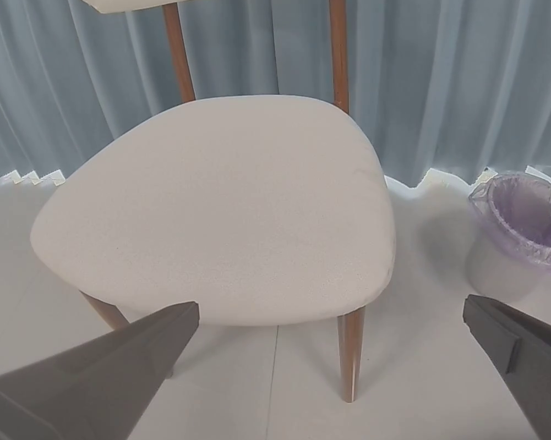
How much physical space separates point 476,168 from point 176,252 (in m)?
0.864

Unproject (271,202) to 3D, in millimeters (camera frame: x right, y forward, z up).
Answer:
(-4, 287, 17)

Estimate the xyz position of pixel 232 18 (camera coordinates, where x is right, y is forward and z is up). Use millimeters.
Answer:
(-119, 566, 461)

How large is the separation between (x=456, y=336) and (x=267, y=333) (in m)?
0.409

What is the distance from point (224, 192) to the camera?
11.91 inches

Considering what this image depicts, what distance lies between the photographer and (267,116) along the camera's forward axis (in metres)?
0.404

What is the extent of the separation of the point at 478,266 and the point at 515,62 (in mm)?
560

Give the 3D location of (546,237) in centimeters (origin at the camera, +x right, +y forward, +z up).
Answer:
(58.2, 46.2, -6.9)

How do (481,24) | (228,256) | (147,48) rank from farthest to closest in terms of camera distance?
(147,48), (481,24), (228,256)

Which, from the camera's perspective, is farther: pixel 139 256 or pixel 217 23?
pixel 217 23

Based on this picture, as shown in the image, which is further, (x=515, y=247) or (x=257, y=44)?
(x=257, y=44)

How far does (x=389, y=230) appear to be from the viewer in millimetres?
254

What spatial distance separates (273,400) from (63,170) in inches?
44.32

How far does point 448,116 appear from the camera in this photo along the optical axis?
698 millimetres

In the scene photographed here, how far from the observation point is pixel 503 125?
66.3 centimetres

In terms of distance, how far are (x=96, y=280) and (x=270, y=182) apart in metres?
0.199

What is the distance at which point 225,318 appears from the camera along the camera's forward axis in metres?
0.236

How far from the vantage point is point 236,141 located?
14.29 inches

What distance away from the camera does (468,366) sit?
0.485 meters

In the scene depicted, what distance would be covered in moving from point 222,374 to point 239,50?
2.416 ft

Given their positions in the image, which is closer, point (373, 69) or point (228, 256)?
point (228, 256)

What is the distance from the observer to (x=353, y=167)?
0.307 m

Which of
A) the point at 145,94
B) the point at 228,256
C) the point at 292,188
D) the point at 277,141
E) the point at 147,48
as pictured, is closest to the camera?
the point at 228,256
